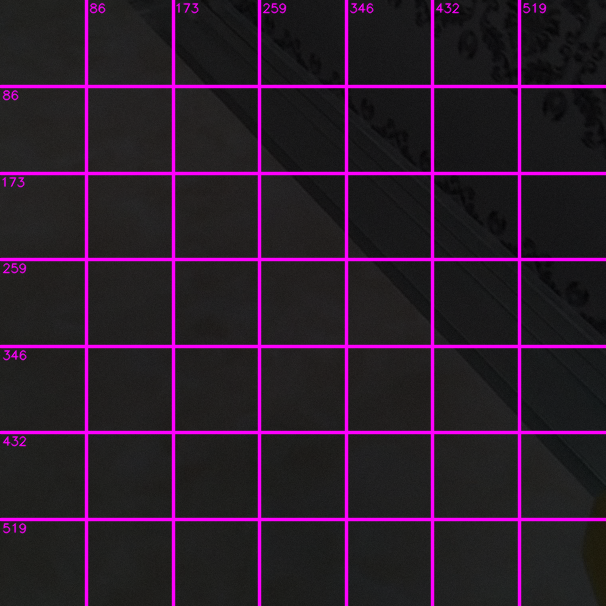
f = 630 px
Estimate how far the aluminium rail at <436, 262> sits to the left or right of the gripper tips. 7.5cm right.
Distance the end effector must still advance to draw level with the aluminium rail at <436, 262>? About 20.0cm.
